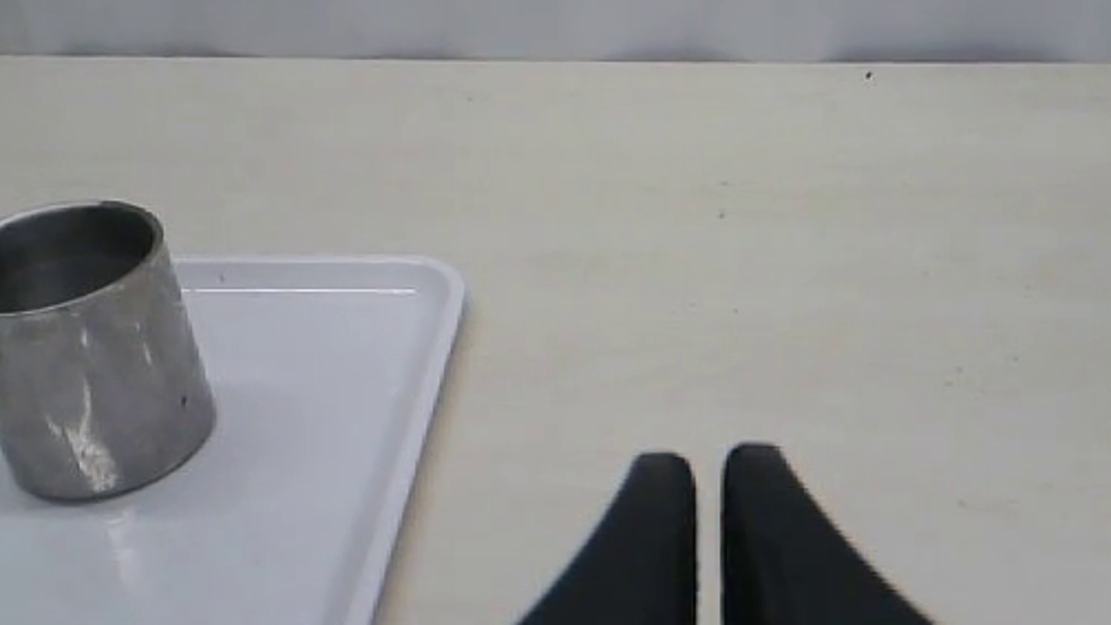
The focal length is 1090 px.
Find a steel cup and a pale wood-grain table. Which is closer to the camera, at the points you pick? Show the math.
Steel cup: pixel (82, 352), depth ≈ 35.3 cm
Pale wood-grain table: pixel (955, 230), depth ≈ 53.4 cm
Comparison: 35.3 < 53.4
Answer: steel cup
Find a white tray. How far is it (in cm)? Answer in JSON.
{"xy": [294, 542], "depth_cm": 36.3}
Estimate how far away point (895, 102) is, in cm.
65.9
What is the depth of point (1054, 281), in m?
0.498
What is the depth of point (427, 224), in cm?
53.0
